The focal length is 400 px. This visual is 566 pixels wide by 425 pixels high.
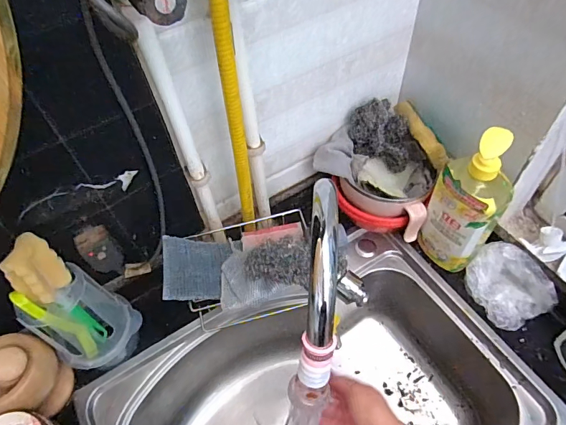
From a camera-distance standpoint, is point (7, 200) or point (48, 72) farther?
point (7, 200)

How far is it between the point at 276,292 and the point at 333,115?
0.33m

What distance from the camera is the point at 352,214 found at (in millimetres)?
697

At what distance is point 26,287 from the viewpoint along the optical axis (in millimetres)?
459

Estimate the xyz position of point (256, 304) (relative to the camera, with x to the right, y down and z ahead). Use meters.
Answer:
(-0.032, 0.112, 0.495)

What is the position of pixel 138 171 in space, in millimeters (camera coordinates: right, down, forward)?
(-188, -52, 524)

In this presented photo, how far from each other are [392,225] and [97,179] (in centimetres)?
45.4

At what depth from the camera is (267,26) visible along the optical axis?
19.14 inches

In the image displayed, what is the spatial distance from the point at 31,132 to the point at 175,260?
21.4cm

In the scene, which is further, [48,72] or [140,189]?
[140,189]

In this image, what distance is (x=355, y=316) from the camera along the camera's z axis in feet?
2.69

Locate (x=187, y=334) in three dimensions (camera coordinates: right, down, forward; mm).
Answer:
(-154, 196, 652)

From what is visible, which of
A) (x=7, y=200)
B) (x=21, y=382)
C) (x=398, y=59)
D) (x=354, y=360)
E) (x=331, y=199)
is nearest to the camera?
(x=331, y=199)

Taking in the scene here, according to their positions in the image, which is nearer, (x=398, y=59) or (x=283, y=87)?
(x=283, y=87)

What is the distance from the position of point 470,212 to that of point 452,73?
0.21 metres

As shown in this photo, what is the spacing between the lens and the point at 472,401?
27.77 inches

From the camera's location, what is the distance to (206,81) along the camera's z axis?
1.608 feet

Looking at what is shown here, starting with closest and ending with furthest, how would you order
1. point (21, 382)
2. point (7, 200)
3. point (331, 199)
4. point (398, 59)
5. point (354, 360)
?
point (331, 199) < point (7, 200) < point (21, 382) < point (398, 59) < point (354, 360)

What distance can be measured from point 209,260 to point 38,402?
0.29 m

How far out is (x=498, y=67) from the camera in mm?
537

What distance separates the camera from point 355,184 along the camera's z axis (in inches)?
26.24

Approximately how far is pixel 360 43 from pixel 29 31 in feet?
1.37

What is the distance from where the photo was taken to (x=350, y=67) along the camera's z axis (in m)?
0.61
